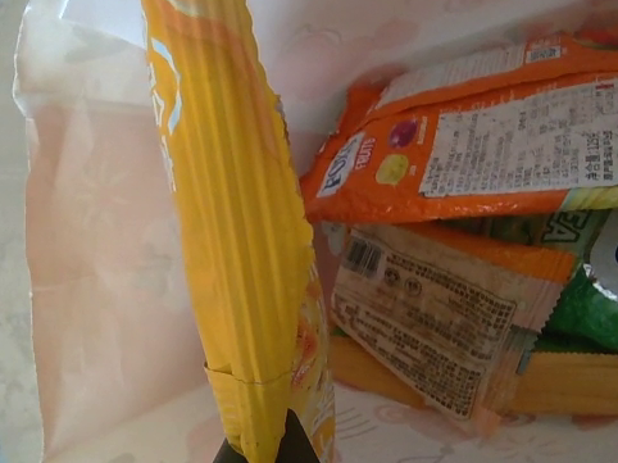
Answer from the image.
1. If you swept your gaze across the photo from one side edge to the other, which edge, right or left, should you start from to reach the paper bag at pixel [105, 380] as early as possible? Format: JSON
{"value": "left"}
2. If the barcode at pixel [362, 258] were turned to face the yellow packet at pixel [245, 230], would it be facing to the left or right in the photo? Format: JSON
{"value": "left"}
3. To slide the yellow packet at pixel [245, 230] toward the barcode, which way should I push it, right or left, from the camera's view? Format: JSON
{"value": "right"}
